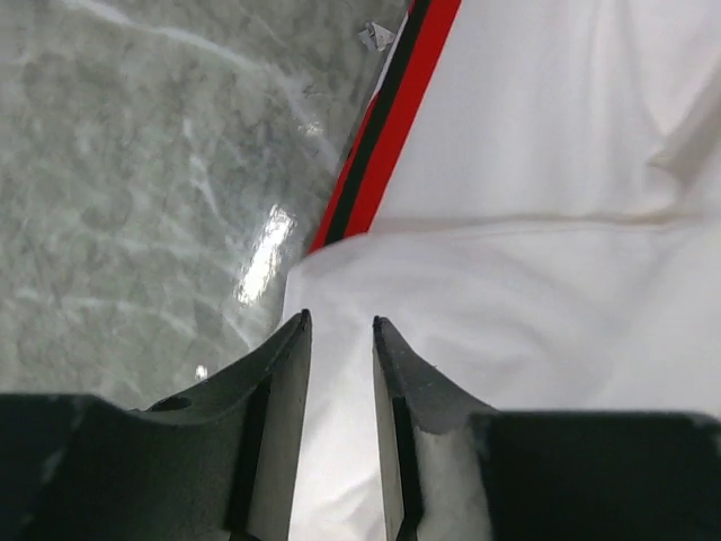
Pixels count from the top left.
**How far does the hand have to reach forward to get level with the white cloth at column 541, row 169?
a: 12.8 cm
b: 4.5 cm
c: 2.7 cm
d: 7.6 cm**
d: 7.6 cm

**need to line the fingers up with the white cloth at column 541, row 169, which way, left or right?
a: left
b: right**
b: right

